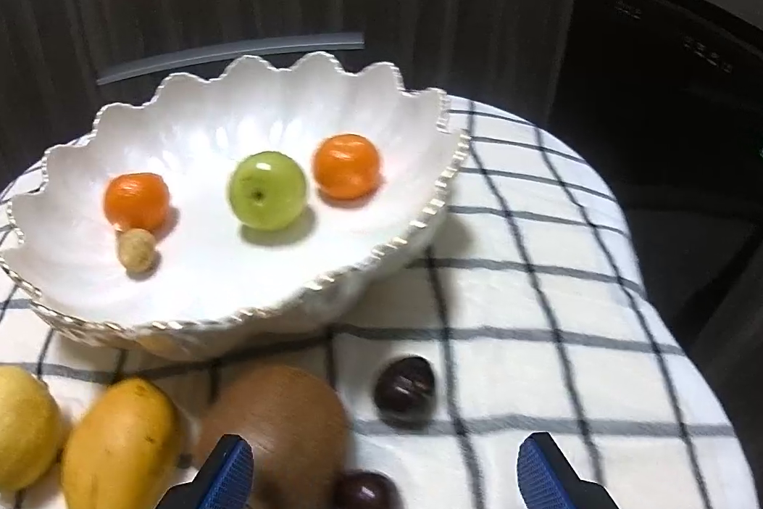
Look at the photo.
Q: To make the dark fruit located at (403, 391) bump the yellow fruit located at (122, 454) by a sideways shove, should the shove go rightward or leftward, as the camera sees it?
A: leftward
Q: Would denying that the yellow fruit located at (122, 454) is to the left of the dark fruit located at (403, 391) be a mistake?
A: yes
